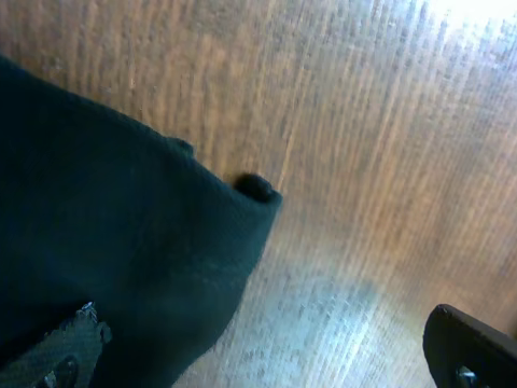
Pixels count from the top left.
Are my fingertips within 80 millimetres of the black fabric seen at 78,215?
Yes
